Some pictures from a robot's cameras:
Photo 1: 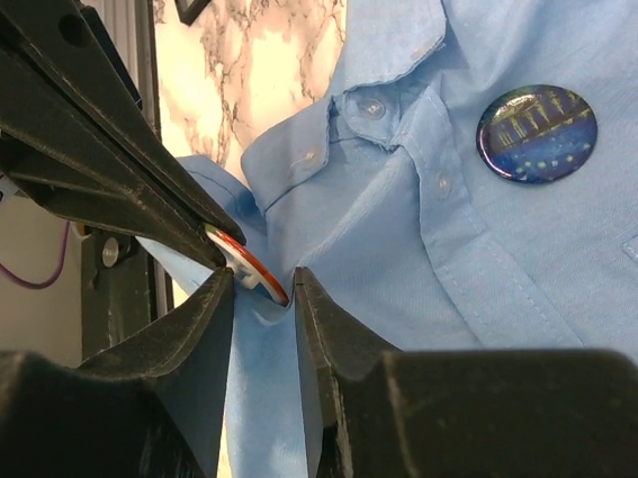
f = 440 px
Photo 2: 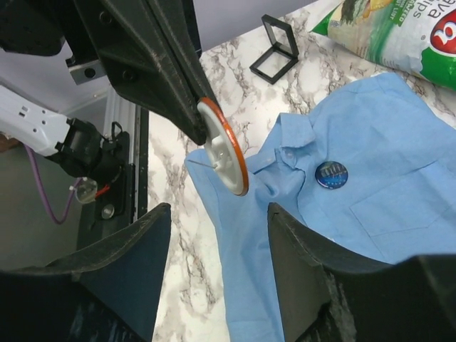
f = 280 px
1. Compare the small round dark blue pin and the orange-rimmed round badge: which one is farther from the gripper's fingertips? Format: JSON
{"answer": "small round dark blue pin"}
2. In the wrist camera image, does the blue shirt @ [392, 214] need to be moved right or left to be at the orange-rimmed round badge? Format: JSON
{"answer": "left"}
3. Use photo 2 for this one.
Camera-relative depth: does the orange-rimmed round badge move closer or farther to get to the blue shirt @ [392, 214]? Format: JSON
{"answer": "farther"}
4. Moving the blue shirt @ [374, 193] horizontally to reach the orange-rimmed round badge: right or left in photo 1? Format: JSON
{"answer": "left"}
